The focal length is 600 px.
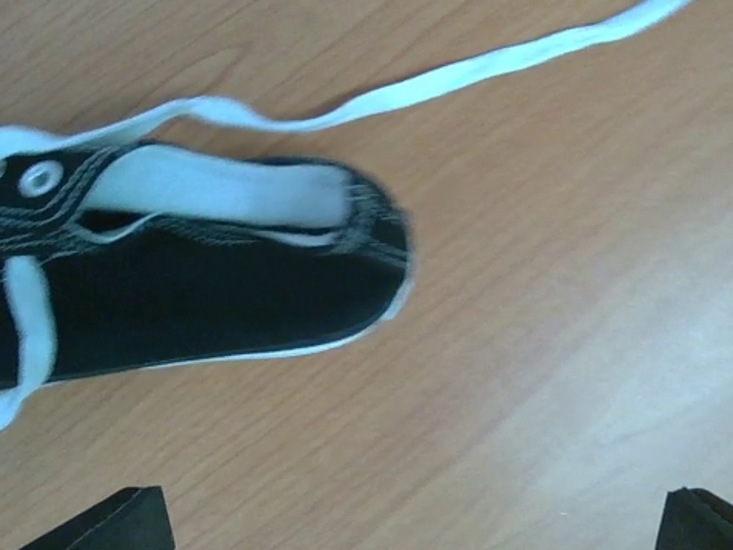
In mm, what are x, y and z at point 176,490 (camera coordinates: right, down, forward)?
(-69, 79, 221)

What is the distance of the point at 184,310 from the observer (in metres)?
0.186

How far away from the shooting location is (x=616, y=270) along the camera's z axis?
225mm

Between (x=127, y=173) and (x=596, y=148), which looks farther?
(x=596, y=148)

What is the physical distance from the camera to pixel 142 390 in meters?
0.221

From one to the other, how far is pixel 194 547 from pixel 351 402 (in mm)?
79

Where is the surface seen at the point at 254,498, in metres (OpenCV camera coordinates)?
(-0.041, 0.083, 0.222)

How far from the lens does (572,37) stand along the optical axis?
224 mm

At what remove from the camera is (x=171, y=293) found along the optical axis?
0.609 feet

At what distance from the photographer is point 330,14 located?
22.2cm

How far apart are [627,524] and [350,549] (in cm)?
11.0

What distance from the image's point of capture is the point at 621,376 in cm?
22.5

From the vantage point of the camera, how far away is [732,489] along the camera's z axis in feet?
0.745

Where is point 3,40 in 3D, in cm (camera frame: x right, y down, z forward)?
(-12.4, -8.0, 21.9)

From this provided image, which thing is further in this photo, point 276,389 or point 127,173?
point 276,389

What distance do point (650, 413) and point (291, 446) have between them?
139mm

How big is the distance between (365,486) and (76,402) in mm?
109

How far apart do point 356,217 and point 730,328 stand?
169 mm

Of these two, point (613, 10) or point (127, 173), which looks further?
point (613, 10)

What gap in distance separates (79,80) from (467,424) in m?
0.185

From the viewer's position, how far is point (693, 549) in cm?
8.2
